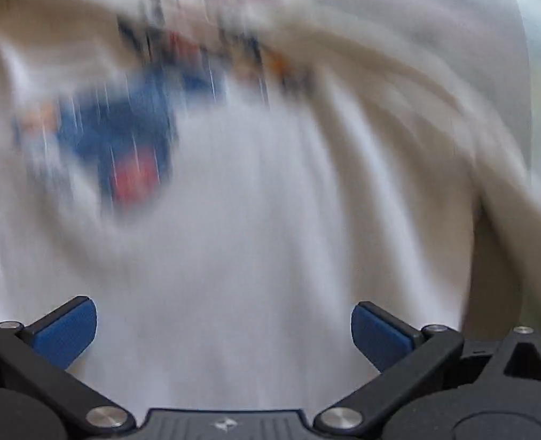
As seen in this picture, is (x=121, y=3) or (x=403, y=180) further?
(x=121, y=3)

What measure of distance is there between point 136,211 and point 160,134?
0.171ft

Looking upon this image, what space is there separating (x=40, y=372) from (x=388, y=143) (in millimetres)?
210

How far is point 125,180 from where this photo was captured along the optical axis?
19.2cm

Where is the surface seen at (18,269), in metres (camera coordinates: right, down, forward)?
(-0.115, 0.024, 0.155)

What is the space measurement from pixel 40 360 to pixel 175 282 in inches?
3.81

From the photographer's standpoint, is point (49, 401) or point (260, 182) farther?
point (260, 182)

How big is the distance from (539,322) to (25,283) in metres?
0.273

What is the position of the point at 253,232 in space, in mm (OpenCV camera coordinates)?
(-8, 6, 189)

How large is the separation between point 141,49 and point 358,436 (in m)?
0.269

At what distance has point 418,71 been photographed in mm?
250

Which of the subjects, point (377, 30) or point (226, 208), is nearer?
point (226, 208)

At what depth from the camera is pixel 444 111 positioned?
0.240 meters

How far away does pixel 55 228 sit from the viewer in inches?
6.69

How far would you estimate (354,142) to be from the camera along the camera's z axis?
0.228 m

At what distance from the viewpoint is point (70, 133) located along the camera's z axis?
0.664 feet

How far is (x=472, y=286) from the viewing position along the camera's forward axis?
0.195m

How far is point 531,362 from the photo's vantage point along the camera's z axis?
0.245 feet

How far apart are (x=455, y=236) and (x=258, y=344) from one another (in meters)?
0.122

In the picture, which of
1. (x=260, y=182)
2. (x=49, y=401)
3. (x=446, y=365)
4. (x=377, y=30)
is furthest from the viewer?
(x=377, y=30)

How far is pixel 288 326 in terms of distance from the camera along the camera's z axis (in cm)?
16.6

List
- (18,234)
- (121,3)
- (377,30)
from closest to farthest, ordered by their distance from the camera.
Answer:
(18,234) < (121,3) < (377,30)

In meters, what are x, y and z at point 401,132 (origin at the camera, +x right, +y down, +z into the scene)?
(0.079, -0.051, 0.223)
